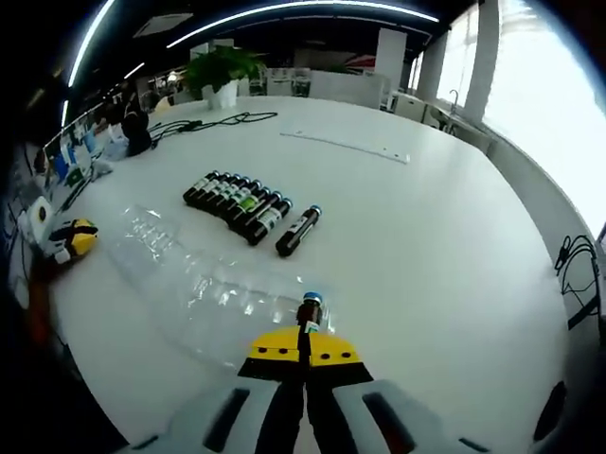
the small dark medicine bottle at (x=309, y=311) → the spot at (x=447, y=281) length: 16.6 centimetres.
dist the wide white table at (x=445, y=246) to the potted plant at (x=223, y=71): 90.1 centimetres.
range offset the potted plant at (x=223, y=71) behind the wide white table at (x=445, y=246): 32.4 centimetres.
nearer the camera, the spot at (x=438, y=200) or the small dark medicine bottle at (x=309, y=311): The small dark medicine bottle at (x=309, y=311).
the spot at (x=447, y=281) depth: 18.2 centimetres.
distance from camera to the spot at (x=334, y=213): 24.7 centimetres.
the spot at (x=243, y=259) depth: 19.1 centimetres.
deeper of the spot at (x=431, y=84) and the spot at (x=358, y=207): The spot at (x=431, y=84).
